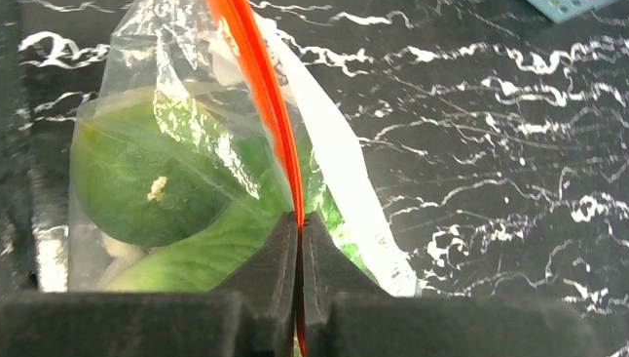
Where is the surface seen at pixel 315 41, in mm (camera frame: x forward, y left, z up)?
(380, -1, 124)

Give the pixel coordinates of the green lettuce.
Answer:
(213,254)

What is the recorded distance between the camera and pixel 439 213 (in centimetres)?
40.1

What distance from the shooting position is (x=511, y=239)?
427mm

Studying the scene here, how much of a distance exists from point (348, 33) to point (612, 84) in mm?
361

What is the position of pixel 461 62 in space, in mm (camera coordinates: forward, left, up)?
(437, -152, 120)

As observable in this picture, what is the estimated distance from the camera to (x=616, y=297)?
0.469 metres

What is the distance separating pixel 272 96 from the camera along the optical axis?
0.129 metres

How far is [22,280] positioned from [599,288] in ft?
1.763

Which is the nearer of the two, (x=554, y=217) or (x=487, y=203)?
(x=487, y=203)

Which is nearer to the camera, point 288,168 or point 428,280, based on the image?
point 288,168

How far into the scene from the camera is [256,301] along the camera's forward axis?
0.247ft

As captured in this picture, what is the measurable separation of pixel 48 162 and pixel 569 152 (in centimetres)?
50.8

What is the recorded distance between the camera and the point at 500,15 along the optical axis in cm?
46.9

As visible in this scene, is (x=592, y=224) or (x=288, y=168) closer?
(x=288, y=168)

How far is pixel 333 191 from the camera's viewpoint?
0.157 metres

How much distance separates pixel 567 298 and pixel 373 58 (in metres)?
0.318

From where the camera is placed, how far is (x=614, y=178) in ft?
1.626
